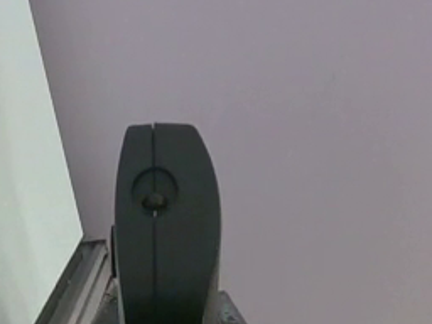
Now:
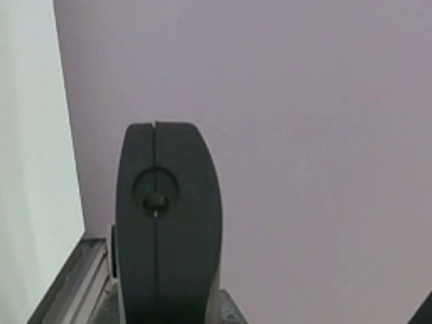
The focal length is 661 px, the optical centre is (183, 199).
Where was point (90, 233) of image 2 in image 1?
[89, 236]
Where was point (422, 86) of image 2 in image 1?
[406, 65]
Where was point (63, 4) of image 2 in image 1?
[43, 13]
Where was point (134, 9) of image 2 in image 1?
[113, 12]
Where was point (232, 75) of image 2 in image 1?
[215, 69]
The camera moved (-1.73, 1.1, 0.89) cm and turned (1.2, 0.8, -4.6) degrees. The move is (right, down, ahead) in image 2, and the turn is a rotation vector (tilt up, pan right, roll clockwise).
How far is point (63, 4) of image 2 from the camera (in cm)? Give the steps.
Same point in image 1: (43, 13)
Lens distortion: small
Without the rotation = (43, 13) rotated by (-1.2, -0.8, 4.6) degrees = (49, 16)
Disparity in x = 49 - 63 = -14 px
Pixels from centre = 49 - 183 = -134 px
Depth = (focal length * move right - pixels from centre * move ahead) / disparity = (661 * (-1.73) - (-134) * 0.89) / (-14) = (-1143.53 - (-119.26)) / (-14) = -1024.27 / (-14) = 73.2 cm
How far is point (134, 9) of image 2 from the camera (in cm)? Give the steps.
Same point in image 1: (113, 12)
Lens distortion: small
Without the rotation = (113, 12) rotated by (-1.2, -0.8, 4.6) degrees = (119, 21)
Disparity in x = 119 - 134 = -15 px
Pixels from centre = 119 - 183 = -64 px
Depth = (focal length * move right - pixels from centre * move ahead) / disparity = (661 * (-1.73) - (-64) * 0.89) / (-15) = (-1143.53 - (-56.96)) / (-15) = -1086.57 / (-15) = 72.4 cm
